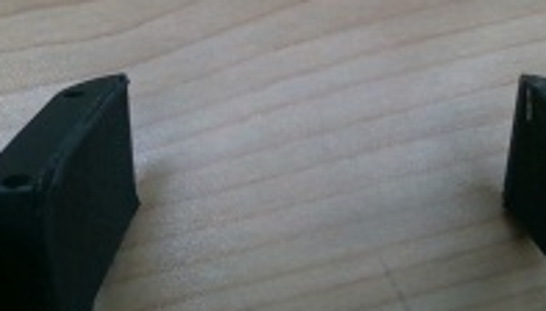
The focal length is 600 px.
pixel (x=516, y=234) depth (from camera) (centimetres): 10.7
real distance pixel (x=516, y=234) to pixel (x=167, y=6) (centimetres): 8.0
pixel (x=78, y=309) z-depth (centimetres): 7.6
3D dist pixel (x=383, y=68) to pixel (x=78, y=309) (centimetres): 7.3
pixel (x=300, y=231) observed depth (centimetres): 10.6
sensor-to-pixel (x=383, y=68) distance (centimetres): 11.9
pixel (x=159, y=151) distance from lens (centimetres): 11.2
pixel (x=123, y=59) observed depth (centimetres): 11.9
